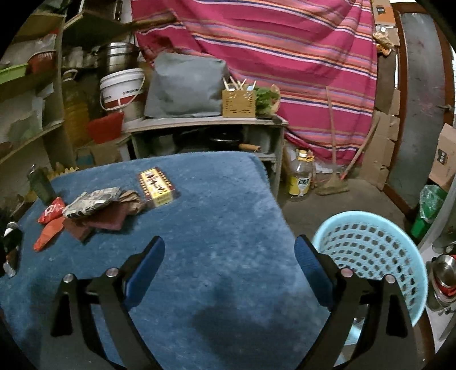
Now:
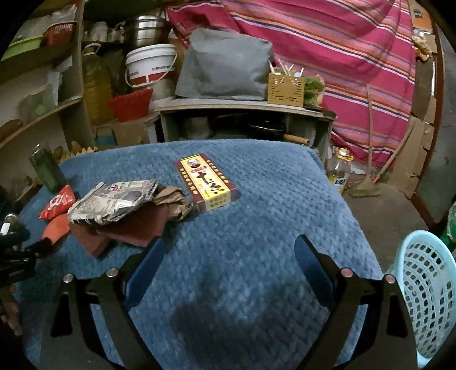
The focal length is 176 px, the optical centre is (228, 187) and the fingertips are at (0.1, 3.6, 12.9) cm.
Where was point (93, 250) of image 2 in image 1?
[80, 236]
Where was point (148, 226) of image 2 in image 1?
[115, 217]
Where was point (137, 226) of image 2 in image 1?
[108, 216]
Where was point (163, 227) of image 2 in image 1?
[124, 217]
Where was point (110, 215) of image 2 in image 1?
[91, 207]
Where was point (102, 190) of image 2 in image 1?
[85, 196]
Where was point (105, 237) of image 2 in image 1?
[88, 226]
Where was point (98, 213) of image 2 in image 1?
[83, 208]
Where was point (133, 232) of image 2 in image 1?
[106, 220]
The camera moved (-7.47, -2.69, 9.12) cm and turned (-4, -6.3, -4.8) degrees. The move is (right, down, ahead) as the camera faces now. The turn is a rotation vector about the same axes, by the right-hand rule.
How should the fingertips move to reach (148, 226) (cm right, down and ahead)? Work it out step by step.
In image 1: (115, 217)
Lens distortion: large, but it has little effect on this depth
Corrected for the turn = (115, 217) rotated by (4, 6.3, 4.8) degrees = (140, 195)
Parallax in y = 195 - 226 = -31 px
Pixels from centre = 195 - 187 = 8 px
Depth = (focal length × move down - pixels from centre × move ahead) / parallax = (176 × (-2.69) - 8 × 9.12) / (-31) = (-473.44 - 72.96) / (-31) = -546.4 / (-31) = 17.6 cm
Right of the camera ≈ -8.8 cm
Down from the camera ≈ 4.4 cm
From the fingertips = (right, down, depth) - fingertips = (-8.8, 4.4, 17.6) - (0.1, 3.6, 12.9) = (-8.9, 0.8, 4.7) cm
Would the fingertips close on that exact spot? no
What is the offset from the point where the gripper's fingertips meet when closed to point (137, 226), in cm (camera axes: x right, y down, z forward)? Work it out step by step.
In image 1: (108, 216)
Lens distortion: large, but it has little effect on this depth
Corrected for the turn = (108, 216) rotated by (4, 6.3, 4.8) degrees = (134, 193)
Parallax in y = 193 - 226 = -33 px
Pixels from centre = 193 - 187 = 6 px
Depth = (focal length × move down - pixels from centre × move ahead) / parallax = (176 × (-2.69) - 6 × 9.12) / (-33) = (-473.44 - 54.72) / (-33) = -528.16 / (-33) = 16.0 cm
Right of the camera ≈ -9.3 cm
Down from the camera ≈ 4.0 cm
From the fingertips = (right, down, depth) - fingertips = (-9.3, 4.0, 16.0) - (0.1, 3.6, 12.9) = (-9.4, 0.4, 3.1) cm
Would the fingertips close on that exact spot? no
